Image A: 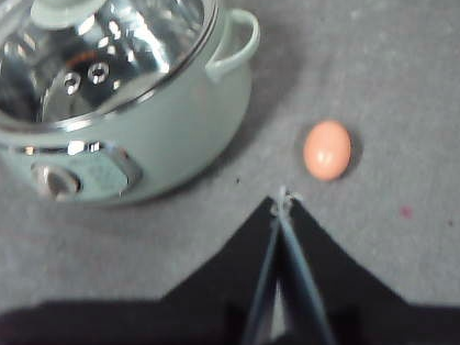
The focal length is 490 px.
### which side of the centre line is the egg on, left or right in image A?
right

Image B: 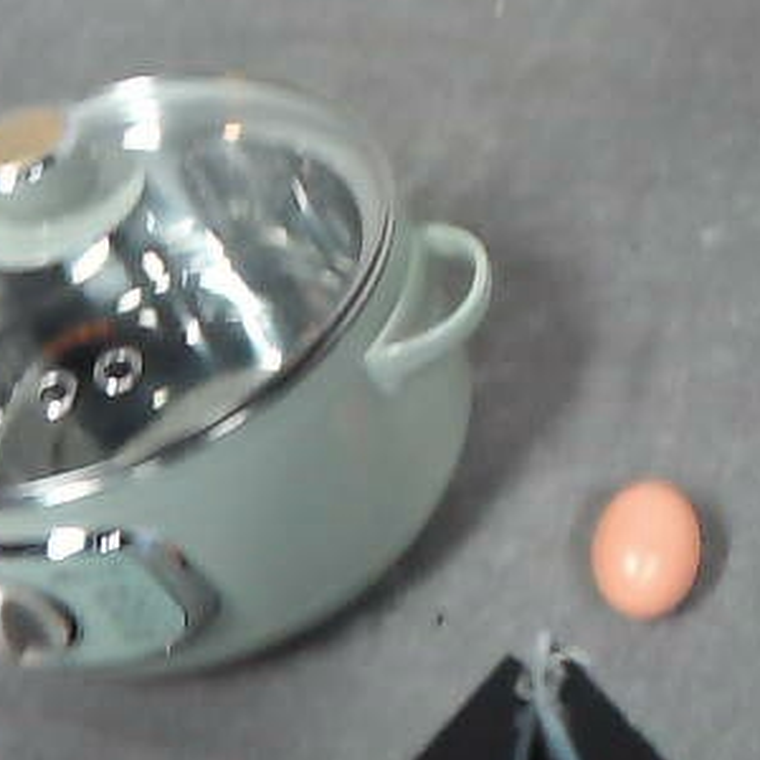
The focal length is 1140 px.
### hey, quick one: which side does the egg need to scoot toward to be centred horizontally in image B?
left

